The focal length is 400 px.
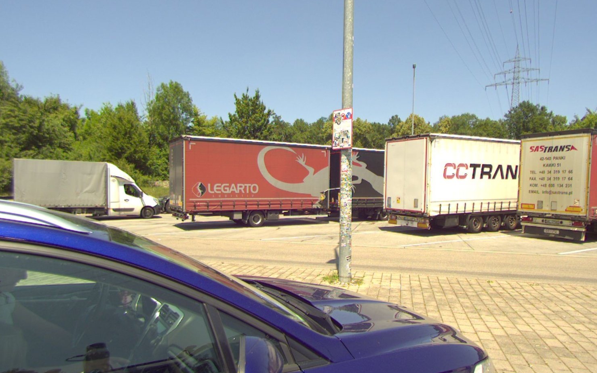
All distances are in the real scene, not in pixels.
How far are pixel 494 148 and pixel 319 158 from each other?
825cm

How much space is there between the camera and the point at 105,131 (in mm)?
37481

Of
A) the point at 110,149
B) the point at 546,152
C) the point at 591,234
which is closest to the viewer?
the point at 546,152

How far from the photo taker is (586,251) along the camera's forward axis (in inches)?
487

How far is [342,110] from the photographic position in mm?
6506

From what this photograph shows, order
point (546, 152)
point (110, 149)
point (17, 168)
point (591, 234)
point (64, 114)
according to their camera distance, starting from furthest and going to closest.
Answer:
1. point (64, 114)
2. point (110, 149)
3. point (17, 168)
4. point (591, 234)
5. point (546, 152)

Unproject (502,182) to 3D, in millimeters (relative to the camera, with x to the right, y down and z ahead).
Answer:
(9373, -171, 18480)

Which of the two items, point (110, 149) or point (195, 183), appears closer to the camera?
point (195, 183)

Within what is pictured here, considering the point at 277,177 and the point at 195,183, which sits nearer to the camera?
the point at 195,183

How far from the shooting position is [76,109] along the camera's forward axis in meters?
46.5

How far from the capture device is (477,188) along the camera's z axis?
692 inches

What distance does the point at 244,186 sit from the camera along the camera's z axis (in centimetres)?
1883

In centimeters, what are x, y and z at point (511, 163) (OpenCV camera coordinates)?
(994, -100, 1875)

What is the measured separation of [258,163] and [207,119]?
26.4 m

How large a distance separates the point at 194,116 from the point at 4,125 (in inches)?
677

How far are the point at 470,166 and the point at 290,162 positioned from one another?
8.29 m

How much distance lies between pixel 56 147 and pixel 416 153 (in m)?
34.2

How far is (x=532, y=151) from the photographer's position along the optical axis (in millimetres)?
15998

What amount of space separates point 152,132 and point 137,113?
2773 mm

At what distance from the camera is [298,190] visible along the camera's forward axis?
20301 mm

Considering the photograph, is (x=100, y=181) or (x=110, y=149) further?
(x=110, y=149)

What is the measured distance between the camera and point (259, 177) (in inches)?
756

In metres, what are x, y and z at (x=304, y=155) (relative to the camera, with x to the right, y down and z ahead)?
(0.28, -1.51, 20.42)
